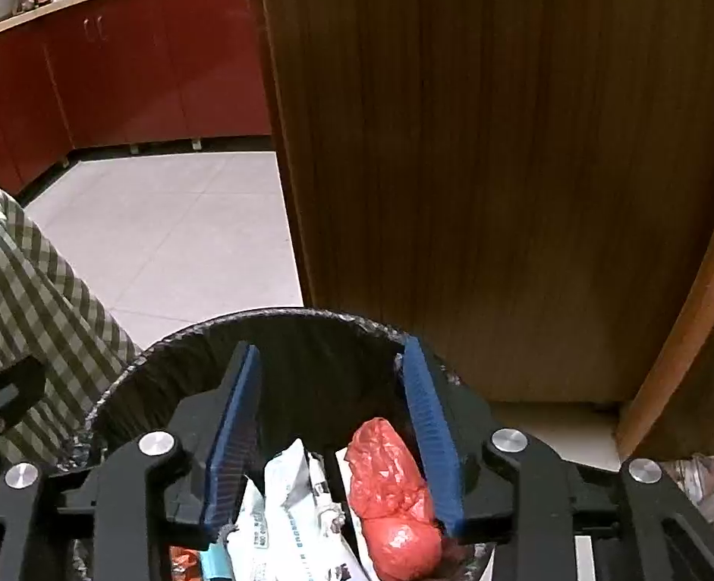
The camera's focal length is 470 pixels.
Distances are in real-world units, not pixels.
range the spot at pixel (102, 412) to the spot at pixel (524, 498) = 24.7 centimetres
the spot at pixel (225, 272) vs the spot at pixel (102, 412) farther = the spot at pixel (225, 272)
the spot at pixel (428, 260) z-depth = 57.9 centimetres
depth diff the spot at pixel (531, 21) - the spot at pixel (130, 367) = 10.5 centimetres
closer one (the spot at pixel (524, 498), the spot at pixel (362, 253)) = the spot at pixel (524, 498)
